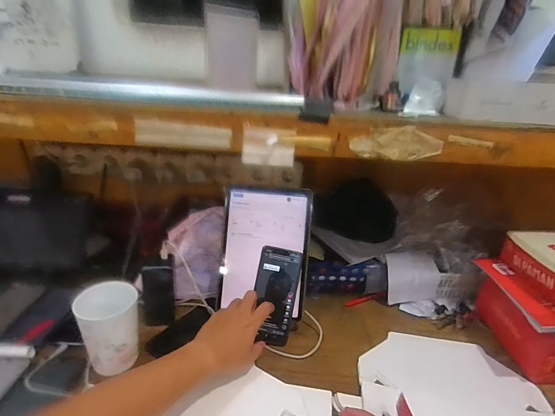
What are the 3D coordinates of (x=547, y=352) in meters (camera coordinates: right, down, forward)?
(0.432, 0.232, 0.530)

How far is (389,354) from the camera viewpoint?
595mm

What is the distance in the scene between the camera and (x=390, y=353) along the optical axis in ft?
1.956

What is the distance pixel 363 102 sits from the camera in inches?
24.89

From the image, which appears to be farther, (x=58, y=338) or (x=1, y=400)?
(x=58, y=338)

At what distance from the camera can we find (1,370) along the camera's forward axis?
51.6 centimetres

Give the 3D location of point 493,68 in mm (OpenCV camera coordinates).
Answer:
(359, -232, 553)

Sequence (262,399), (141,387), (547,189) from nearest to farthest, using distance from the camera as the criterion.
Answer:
1. (141,387)
2. (262,399)
3. (547,189)

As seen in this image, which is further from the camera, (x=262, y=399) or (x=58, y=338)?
(x=58, y=338)

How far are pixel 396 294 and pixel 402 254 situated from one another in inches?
3.36

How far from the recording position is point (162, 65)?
891 mm

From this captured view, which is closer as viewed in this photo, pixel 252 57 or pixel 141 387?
pixel 141 387

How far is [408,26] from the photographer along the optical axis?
605mm

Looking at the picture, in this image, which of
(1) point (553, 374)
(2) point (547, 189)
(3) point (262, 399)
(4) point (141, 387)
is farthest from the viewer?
(2) point (547, 189)

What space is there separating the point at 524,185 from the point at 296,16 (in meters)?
0.588

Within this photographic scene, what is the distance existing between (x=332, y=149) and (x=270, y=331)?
1.120ft

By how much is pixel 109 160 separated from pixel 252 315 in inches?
25.88

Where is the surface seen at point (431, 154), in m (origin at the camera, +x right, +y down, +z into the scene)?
(0.244, -0.085, 0.525)

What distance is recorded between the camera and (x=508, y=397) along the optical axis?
20.52 inches

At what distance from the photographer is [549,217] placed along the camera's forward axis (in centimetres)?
66.0

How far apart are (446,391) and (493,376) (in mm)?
100

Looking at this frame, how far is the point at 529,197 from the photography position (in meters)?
0.696

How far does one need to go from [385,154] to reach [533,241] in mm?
323
